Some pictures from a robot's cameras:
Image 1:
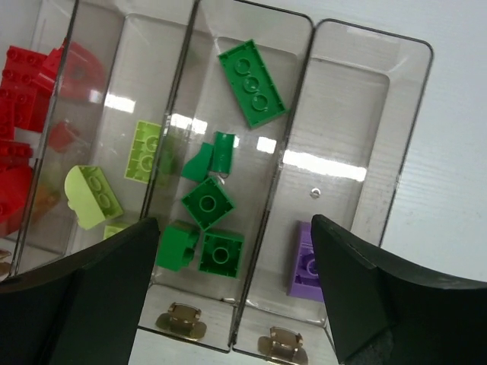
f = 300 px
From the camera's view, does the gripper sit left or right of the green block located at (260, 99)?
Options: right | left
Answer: left
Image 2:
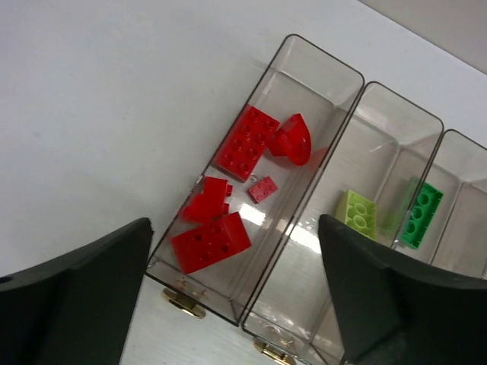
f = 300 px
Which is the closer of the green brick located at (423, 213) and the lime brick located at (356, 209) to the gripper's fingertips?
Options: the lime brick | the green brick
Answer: the lime brick
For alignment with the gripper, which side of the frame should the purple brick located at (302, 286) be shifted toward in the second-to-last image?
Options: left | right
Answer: left
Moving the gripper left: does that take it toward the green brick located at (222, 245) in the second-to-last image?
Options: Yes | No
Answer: Yes
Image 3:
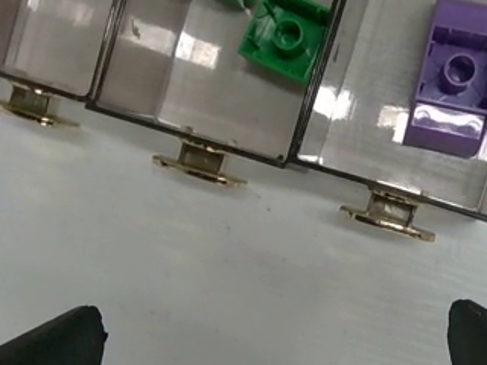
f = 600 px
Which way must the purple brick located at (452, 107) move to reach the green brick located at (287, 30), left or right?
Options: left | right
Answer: left
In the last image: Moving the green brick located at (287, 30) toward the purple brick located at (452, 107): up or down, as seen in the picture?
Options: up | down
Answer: down
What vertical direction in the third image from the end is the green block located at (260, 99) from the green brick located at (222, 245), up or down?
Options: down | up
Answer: up
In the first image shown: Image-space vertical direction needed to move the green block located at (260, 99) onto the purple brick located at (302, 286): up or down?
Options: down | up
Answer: down
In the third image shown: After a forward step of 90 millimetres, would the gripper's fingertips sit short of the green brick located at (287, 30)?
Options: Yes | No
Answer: Yes
